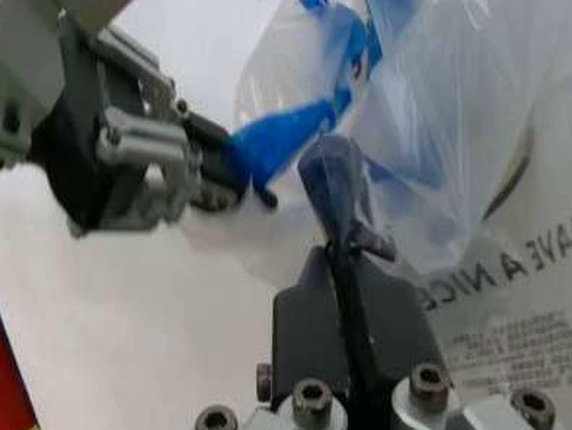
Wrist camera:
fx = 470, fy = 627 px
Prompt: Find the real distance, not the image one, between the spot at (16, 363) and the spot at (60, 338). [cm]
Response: 22.6 centimetres

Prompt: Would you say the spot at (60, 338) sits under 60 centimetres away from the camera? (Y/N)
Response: N

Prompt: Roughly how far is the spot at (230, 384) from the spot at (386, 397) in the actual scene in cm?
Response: 62.4 centimetres

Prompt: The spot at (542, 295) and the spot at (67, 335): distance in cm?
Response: 77.1 centimetres

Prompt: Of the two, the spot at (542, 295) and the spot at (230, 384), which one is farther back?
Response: the spot at (230, 384)

